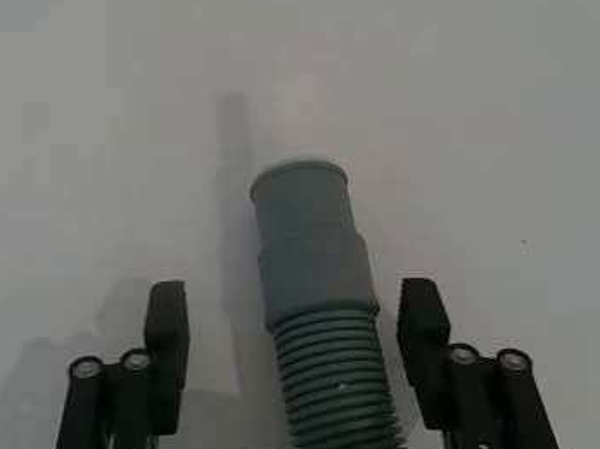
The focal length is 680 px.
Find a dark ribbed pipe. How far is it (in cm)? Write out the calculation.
Position in the image: (325, 373)
Edges: (265, 321), (377, 300)
Apparent size = √((377 - 265)² + (321 - 300)²) = 114 px
Real size ≈ 2.7 cm
Depth = focal length × real size / apparent size = 680 × 2.7 / 114 = 16.1 cm
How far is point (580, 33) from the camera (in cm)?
21.4
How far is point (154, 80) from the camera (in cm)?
19.6
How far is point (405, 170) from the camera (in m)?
0.190
